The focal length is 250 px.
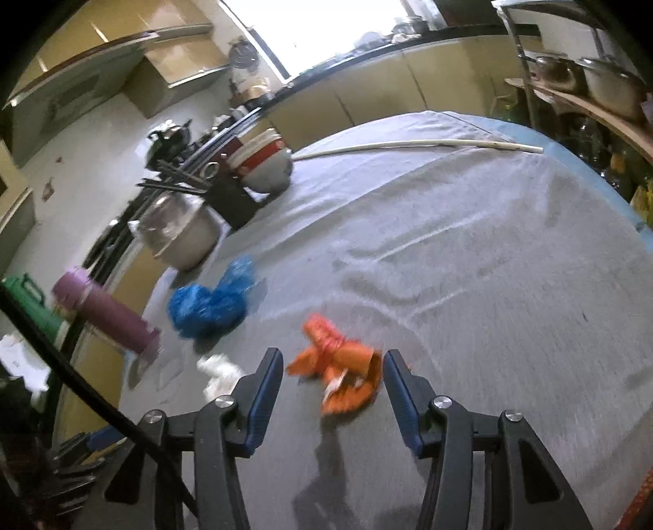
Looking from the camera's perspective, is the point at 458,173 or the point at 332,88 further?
the point at 332,88

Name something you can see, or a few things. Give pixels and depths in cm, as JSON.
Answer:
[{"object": "blue bag", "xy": [212, 302], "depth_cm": 26.7}, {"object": "orange wrapper", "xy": [337, 369], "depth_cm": 15.6}, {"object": "long white stick", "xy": [416, 142], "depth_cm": 31.7}]

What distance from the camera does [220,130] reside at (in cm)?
127.5

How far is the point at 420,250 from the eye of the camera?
205 mm

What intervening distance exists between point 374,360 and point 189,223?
1.361 ft

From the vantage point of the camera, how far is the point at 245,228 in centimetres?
43.0

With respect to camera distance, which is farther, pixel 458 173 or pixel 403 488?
pixel 458 173

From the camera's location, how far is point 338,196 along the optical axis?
1.080ft

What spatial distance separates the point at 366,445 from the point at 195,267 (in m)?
0.466

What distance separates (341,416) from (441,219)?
18.8 centimetres

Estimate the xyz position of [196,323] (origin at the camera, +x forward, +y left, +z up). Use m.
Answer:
(0.256, 0.154, -0.041)

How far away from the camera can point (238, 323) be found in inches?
10.75

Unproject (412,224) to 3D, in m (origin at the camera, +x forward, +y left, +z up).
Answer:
(0.228, -0.079, 0.061)

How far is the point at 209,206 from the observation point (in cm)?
42.8

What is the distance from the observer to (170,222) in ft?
1.263

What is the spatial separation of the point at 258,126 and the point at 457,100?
1080 millimetres

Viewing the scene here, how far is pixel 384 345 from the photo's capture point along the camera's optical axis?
17.2 centimetres

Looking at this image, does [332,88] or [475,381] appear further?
[332,88]
